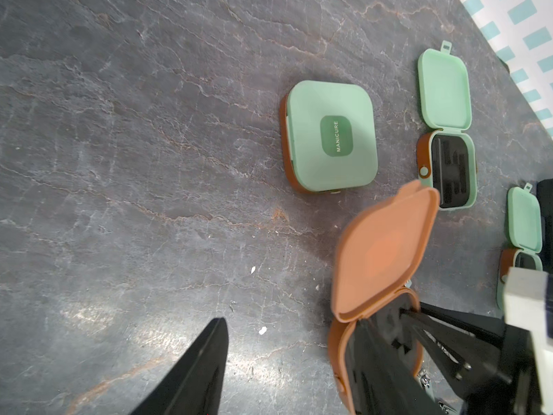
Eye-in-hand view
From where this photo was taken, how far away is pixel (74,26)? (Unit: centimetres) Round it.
Depth: 19 centimetres.
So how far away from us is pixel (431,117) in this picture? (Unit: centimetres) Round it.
Roughly 31 centimetres from the viewpoint.
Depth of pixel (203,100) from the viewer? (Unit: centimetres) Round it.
22 centimetres, roughly.
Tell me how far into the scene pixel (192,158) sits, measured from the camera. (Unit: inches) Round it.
Maybe 9 inches.
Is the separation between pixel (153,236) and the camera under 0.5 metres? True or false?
true
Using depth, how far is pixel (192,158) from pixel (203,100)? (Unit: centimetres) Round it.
The distance is about 5 centimetres.
